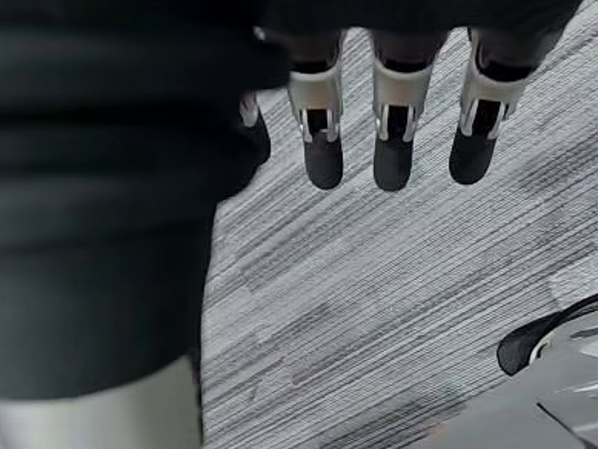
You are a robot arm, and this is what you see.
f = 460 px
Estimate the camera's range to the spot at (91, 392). Approximately 2.4 in
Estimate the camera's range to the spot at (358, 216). Approximately 27.1 in
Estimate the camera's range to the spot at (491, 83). Approximately 5.1 in
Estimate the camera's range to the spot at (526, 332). Approximately 21.7 in
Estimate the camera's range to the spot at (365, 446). Approximately 25.2 in
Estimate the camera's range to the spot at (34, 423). Approximately 2.4 in
